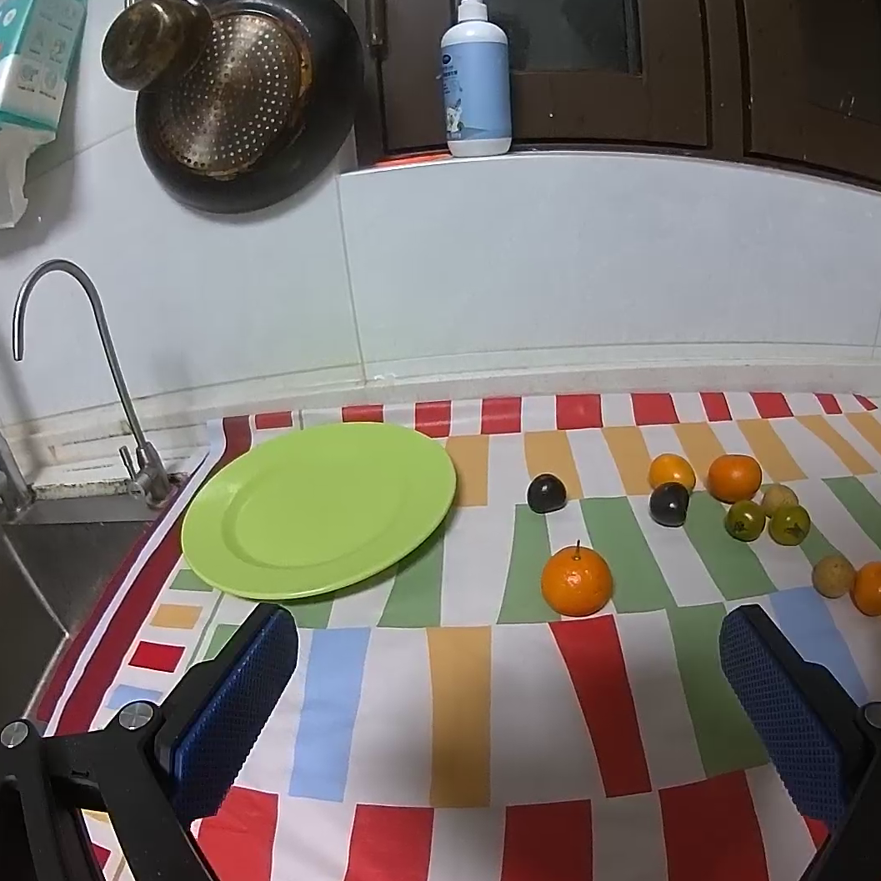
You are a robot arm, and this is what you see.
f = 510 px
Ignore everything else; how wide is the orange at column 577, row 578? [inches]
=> About 1.5 in across.
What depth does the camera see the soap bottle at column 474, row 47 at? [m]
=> It's 0.330 m away.
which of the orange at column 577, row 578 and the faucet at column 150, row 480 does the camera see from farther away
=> The faucet is further.
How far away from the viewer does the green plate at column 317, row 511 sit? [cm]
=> 37.4 cm.
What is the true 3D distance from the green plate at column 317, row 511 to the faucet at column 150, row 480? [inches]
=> roughly 7.8 in
